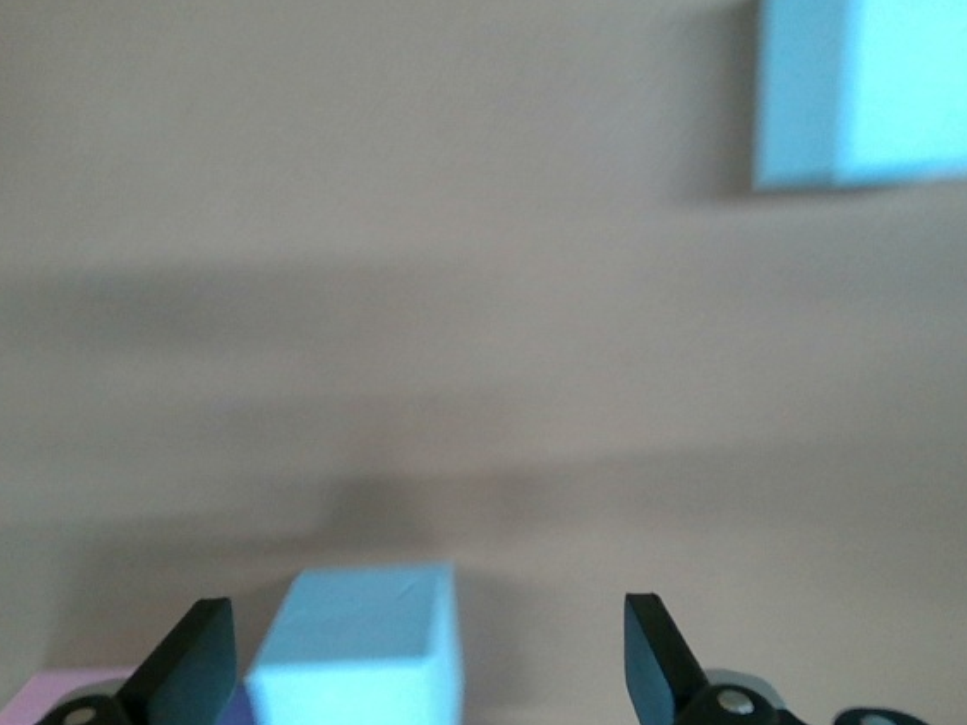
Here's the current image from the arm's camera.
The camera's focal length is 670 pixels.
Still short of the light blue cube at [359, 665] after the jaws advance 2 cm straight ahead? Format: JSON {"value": true}
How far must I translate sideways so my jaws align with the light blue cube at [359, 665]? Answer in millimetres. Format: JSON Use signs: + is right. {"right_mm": -25}
